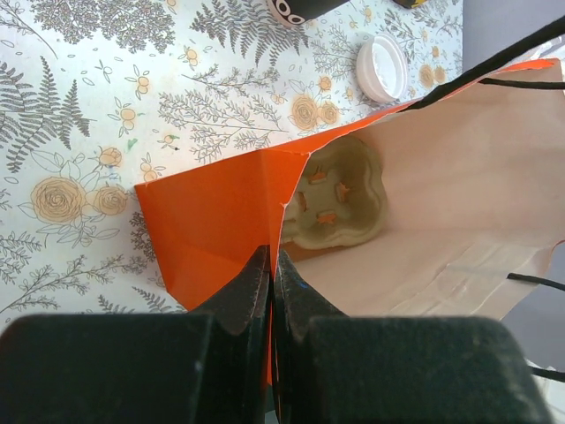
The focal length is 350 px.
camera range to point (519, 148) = 23.5 centimeters.
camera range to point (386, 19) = 52.1 centimeters.
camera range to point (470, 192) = 27.9 centimeters.
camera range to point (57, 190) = 29.2 centimeters.
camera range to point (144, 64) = 33.0 centimeters.
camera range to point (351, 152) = 33.5 centimeters.
